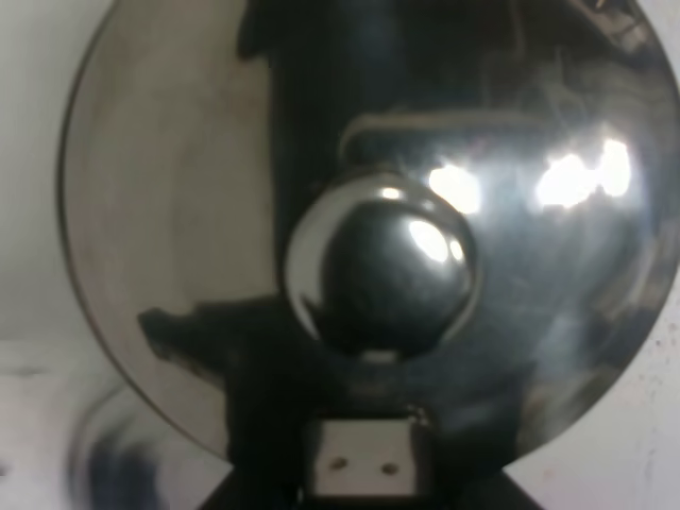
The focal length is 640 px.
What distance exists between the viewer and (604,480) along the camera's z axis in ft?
0.682

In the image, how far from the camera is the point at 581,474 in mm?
209

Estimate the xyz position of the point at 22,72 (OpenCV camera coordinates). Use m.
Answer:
(-0.104, -0.059, 0.215)

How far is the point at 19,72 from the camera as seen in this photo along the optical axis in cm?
21.5

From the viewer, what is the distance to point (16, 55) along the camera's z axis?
215 mm

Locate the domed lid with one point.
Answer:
(191,213)

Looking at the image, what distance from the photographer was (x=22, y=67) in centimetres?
21.5

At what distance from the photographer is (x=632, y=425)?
20.2cm

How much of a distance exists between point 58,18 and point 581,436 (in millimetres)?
213

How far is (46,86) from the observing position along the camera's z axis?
214 mm

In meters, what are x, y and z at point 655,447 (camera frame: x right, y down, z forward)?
(0.098, 0.060, 0.202)

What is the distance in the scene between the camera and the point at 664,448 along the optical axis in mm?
201
